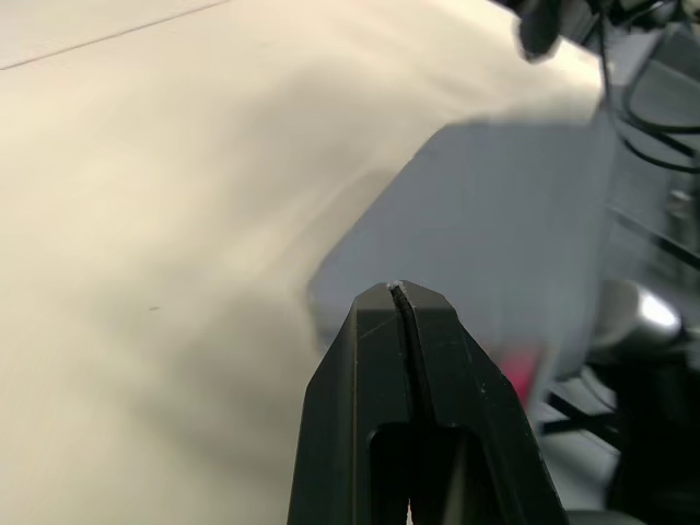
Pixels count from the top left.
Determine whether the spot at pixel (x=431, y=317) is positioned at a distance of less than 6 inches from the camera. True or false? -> true
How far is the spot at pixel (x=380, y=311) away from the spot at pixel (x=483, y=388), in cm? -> About 2.3 centimeters.
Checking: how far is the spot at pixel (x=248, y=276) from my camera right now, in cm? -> It's about 22.3 centimeters away.
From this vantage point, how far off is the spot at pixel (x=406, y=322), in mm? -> That's 73 millimeters.
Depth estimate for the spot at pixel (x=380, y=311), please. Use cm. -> The camera is 7.7 centimeters from the spot at pixel (x=380, y=311).
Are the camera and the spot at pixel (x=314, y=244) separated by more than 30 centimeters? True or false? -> false
